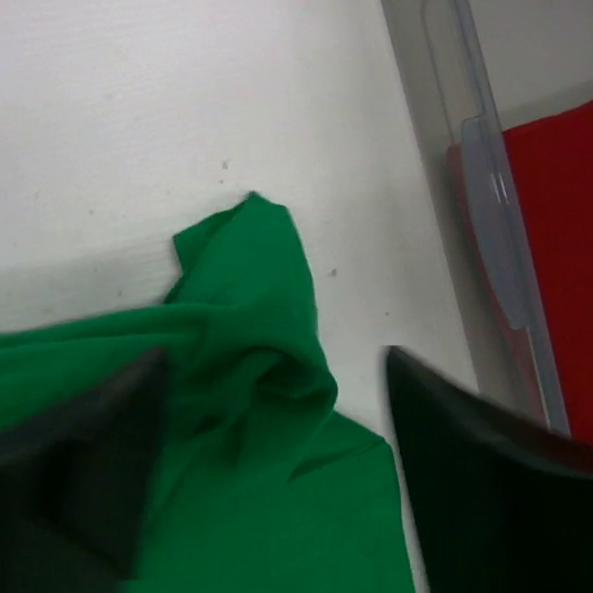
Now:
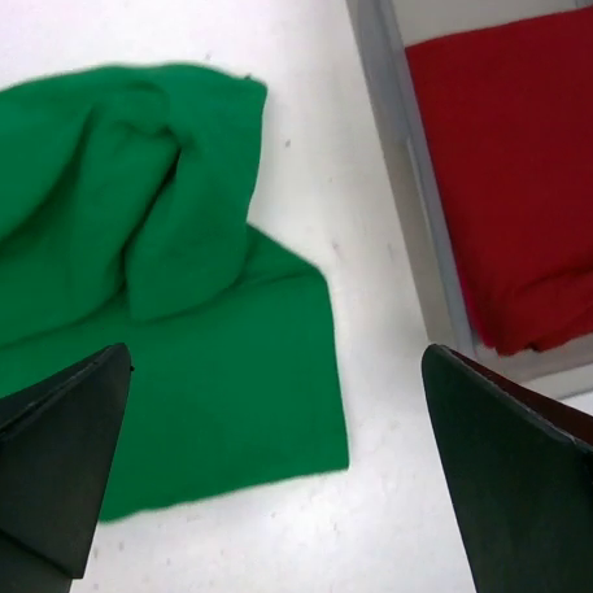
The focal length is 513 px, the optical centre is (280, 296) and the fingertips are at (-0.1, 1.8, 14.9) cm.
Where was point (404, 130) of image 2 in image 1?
[524, 319]
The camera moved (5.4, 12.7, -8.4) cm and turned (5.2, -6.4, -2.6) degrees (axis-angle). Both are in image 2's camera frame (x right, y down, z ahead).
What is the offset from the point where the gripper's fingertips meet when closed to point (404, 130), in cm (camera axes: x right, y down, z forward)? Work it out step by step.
In image 1: (524, 319)
Lens distortion: small
Without the rotation = (524, 319) rotated by (-5.2, 6.4, 2.6) degrees = (599, 382)
Parallax in y = 382 - 130 = 252 px
Pixels from centre = 382 - 296 = 86 px
Depth = (focal length · move down - pixels from centre · move ahead) / parallax = (513 · 12.7 - 86 · (-8.4)) / 252 = (6515.1 - (-722.4)) / 252 = 7237.5 / 252 = 28.7 cm
Right of the camera = (x - centre x) · depth / focal length = (404 - 280) · 28.7 / 513 = 6.9 cm
Down from the camera = (y - centre y) · depth / focal length = (130 - 296) · 28.7 / 513 = -9.3 cm
Offset = (right, down, depth) - fingertips = (6.9, -9.3, 28.7) - (-0.1, 1.8, 14.9) = (7.0, -11.1, 13.8) cm
If I closed now, would that point be between the fingertips? no
